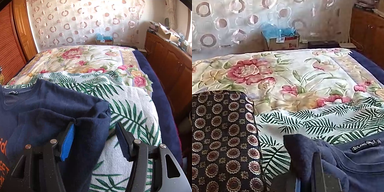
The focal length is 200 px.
Input: Please tell me the depth of the dark patterned cloth at (196, 149) as seen from the camera. In centimeters, please. Round it. Format: JSON
Output: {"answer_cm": 20}
Input: Work out how far the palm-leaf towel at (320, 120) is from the bed at (279, 75). In centimeters, please. Round it. Format: JSON
Output: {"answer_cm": 46}
Input: i need the depth for the bed at (279, 75)
In centimeters, please. Round it. Format: JSON
Output: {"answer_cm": 105}
Input: I want to know how far the palm-leaf towel at (320, 120) is from the camera. In centimeters, please. Round it. Format: JSON
Output: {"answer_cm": 66}
Input: Which of these is closer to the viewer: the spot at (347, 88) or the spot at (322, 8)? Format: JSON
Output: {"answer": "spot at (347, 88)"}
Input: So how far away from us is the spot at (311, 64) in this picture (centimeters)? Round it. Format: JSON
Output: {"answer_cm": 118}
